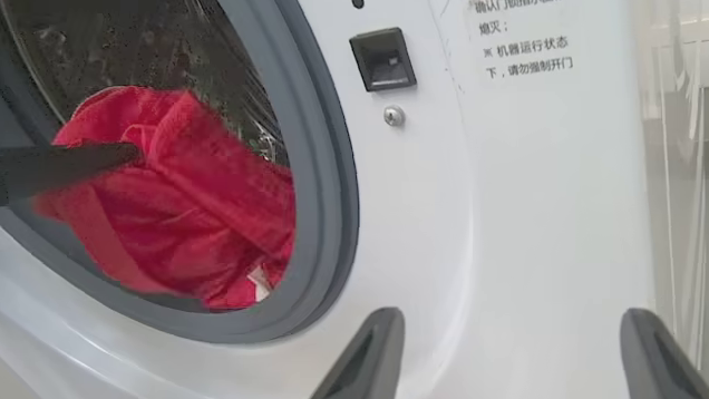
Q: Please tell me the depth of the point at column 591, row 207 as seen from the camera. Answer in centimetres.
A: 17.7 cm.
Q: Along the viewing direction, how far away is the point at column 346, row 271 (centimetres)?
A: 29.3 cm.
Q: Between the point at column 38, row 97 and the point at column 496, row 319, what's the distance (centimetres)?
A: 39.5 cm.
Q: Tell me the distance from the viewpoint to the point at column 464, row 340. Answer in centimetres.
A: 24.6 cm.
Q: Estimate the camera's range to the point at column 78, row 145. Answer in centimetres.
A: 34.4 cm.
